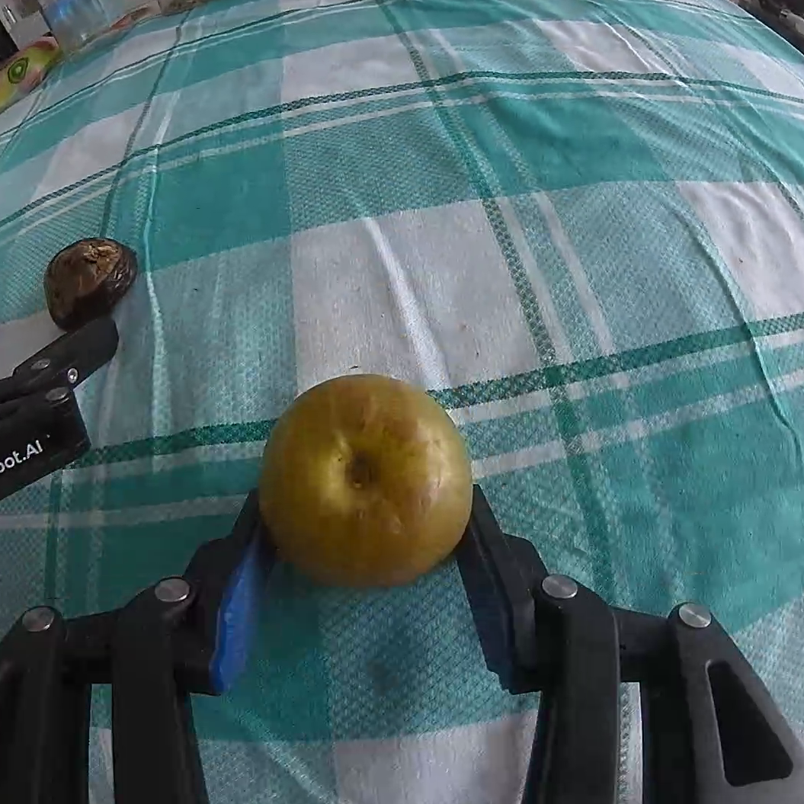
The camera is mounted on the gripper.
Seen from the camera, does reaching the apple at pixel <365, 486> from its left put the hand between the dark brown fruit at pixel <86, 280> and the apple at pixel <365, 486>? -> yes
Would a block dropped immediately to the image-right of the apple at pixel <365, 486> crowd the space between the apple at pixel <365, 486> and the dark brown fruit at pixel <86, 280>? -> no
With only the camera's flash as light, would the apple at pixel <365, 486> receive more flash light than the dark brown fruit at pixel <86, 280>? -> yes
